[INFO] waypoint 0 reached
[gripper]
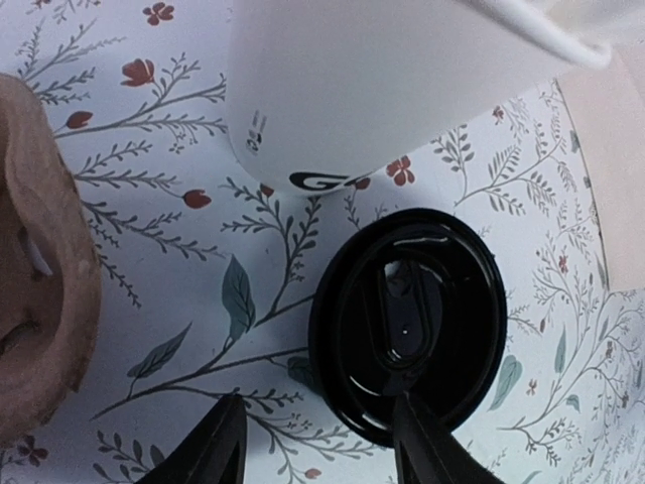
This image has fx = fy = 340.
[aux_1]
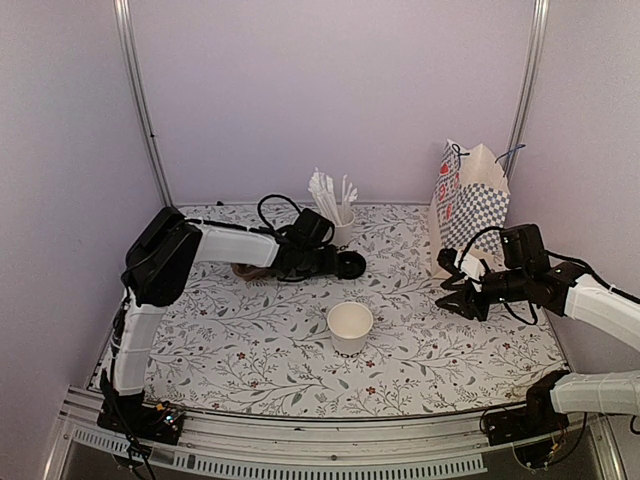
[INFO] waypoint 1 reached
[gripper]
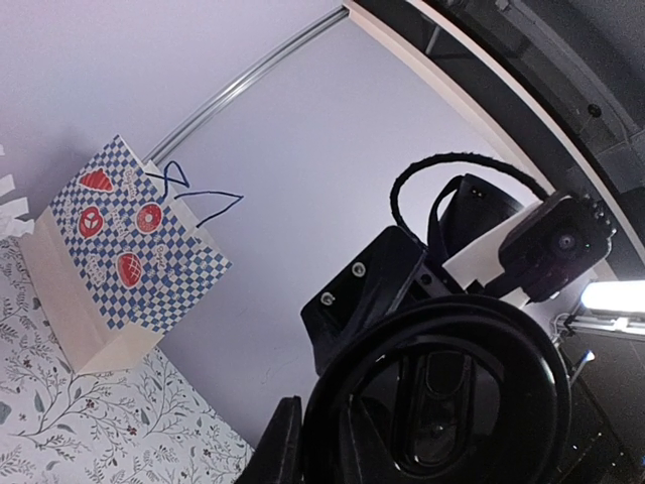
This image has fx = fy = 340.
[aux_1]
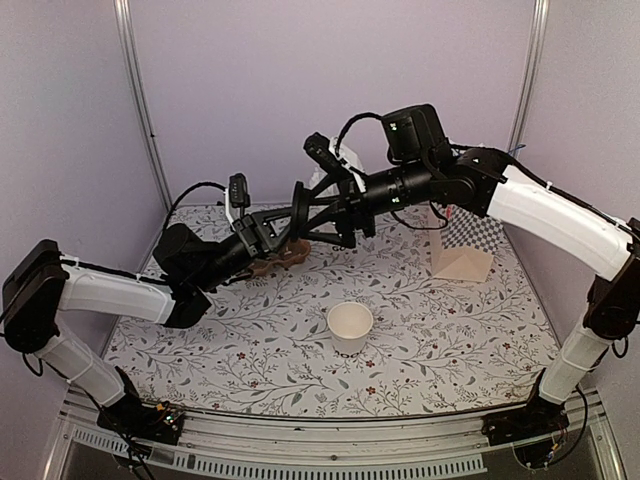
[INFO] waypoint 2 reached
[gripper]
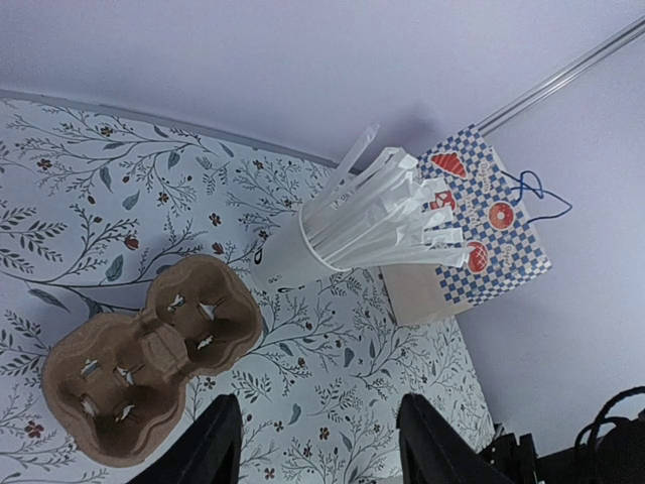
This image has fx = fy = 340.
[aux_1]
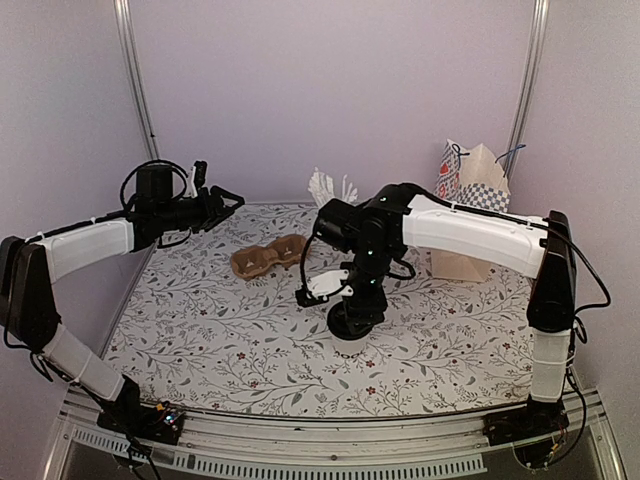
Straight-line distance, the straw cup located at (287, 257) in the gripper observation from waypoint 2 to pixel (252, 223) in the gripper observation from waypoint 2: 0.12 m.
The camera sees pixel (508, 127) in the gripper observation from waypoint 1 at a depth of 2.13 m.
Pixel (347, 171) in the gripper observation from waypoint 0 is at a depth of 0.10 m.
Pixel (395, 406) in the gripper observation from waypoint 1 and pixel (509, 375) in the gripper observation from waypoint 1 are 0.04 m apart.
